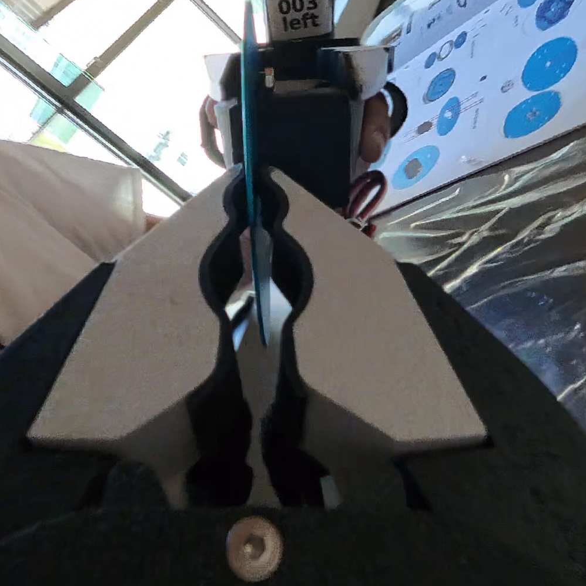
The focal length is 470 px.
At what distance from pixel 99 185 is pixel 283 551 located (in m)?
0.43

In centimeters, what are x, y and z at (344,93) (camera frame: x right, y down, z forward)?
(1.7, -6.9, 15.4)

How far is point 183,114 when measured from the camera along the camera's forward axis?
7.774 ft

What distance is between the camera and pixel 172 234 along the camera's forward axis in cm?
10.1

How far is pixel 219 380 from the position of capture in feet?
0.24

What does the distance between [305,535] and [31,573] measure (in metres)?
0.03

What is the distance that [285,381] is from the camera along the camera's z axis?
77mm

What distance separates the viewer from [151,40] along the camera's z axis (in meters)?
2.30

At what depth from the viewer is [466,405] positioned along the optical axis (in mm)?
73

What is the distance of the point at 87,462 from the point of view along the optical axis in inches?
2.53

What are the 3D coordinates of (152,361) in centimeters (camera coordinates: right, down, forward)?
(-2.3, 1.0, 7.6)

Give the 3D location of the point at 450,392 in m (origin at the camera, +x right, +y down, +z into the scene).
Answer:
(0.023, 0.014, 0.075)

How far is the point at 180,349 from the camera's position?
0.08m

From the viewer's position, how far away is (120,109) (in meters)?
2.11
